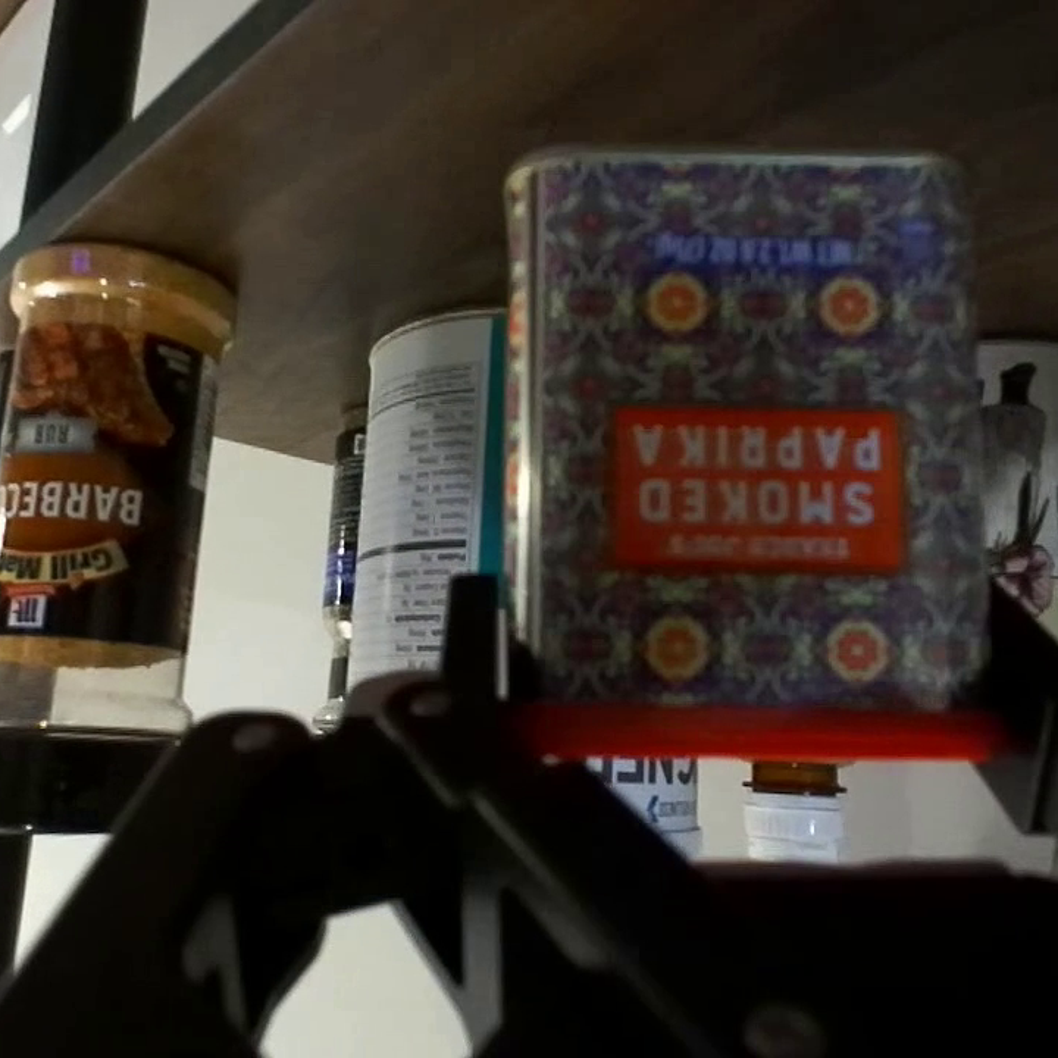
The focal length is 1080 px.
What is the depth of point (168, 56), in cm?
132.5
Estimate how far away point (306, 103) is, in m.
0.199
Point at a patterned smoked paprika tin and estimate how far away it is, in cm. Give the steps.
Pixel: (757, 354)
Edge pixels: (747, 155), (747, 704)
Size in pixels = 704 − 155 = 549 px
Actual size ≈ 7.1 cm
Depth = focal length × actual size ÷ size in pixels = 1080 × 7.1 ÷ 549 = 14.0 cm
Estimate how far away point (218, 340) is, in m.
0.281
